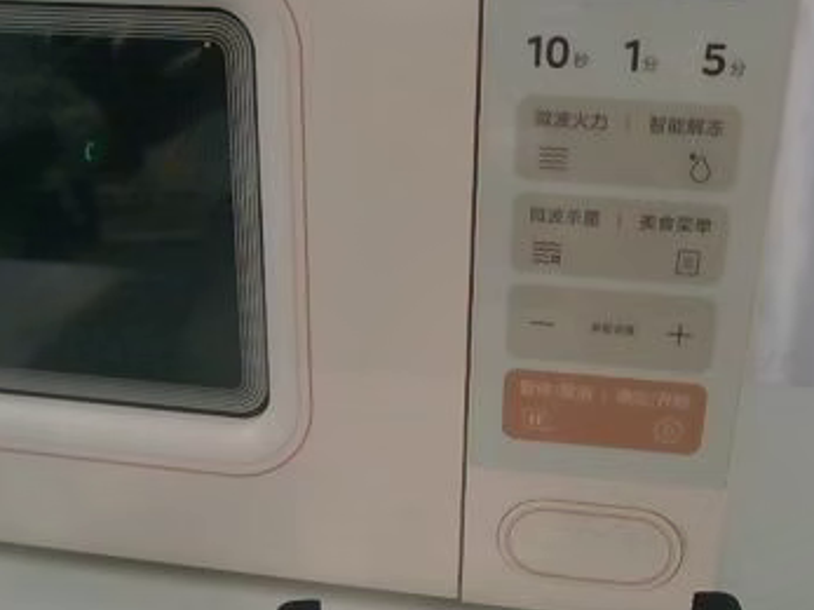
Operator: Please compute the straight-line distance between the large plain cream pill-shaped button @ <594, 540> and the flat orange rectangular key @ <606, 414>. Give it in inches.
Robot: 1.7
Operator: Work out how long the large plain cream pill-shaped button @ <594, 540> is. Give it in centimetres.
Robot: 5.7
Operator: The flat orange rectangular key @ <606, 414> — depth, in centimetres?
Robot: 27.3
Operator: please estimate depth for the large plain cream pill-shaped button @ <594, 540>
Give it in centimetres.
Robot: 28.9
